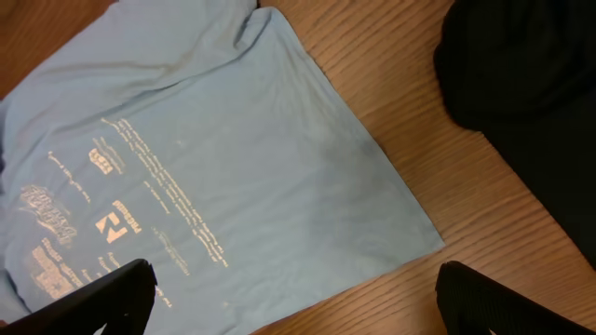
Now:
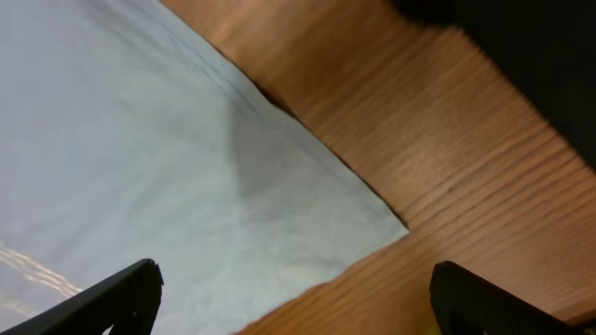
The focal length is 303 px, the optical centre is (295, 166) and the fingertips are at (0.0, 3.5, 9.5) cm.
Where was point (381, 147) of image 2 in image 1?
[434, 188]
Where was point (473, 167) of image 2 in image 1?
[486, 210]
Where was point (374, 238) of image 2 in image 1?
[422, 246]
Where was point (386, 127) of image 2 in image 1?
[438, 177]
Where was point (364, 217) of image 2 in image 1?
[417, 230]
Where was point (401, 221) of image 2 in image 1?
[441, 236]
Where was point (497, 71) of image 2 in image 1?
[501, 157]
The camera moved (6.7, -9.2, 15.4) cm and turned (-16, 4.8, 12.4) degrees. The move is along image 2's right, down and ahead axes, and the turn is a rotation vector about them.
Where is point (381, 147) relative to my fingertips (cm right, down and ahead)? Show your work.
Same point in image 1: (434, 188)
Lens distortion: small
Without the rotation = (434, 188) rotated by (16, -4.8, -12.4) degrees = (401, 76)
Disparity in y = 76 - 147 = -71 px
Pixels from centre = 76 - 166 = -90 px
Depth = (focal length × move down - pixels from centre × move ahead) / disparity = (303 × (-9.2) - (-90) × 15.4) / (-71) = (-2787.6 - (-1386)) / (-71) = -1401.6 / (-71) = 19.7 cm
Right of the camera = (x - centre x) × depth / focal length = (381 - 295) × 19.7 / 303 = 5.6 cm
Down from the camera = (y - centre y) × depth / focal length = (147 - 166) × 19.7 / 303 = -1.2 cm
From the fingertips = (right, down, depth) - fingertips = (5.6, -1.2, 19.7) - (0.0, 3.5, 9.5) = (5.6, -4.7, 10.2) cm
Between the fingers? no
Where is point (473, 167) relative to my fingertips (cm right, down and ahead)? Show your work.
Same point in image 1: (486, 210)
Lens distortion: small
Without the rotation = (486, 210) rotated by (16, -4.8, -12.4) degrees = (451, 87)
Disparity in y = 87 - 167 = -80 px
Pixels from centre = 87 - 166 = -79 px
Depth = (focal length × move down - pixels from centre × move ahead) / disparity = (303 × (-9.2) - (-79) × 15.4) / (-80) = (-2787.6 - (-1216.6)) / (-80) = -1571 / (-80) = 19.6 cm
Right of the camera = (x - centre x) × depth / focal length = (473 - 295) × 19.6 / 303 = 11.5 cm
Down from the camera = (y - centre y) × depth / focal length = (167 - 166) × 19.6 / 303 = 0.1 cm
From the fingertips = (right, down, depth) - fingertips = (11.5, 0.1, 19.6) - (0.0, 3.5, 9.5) = (11.5, -3.4, 10.1) cm
Between the fingers? no
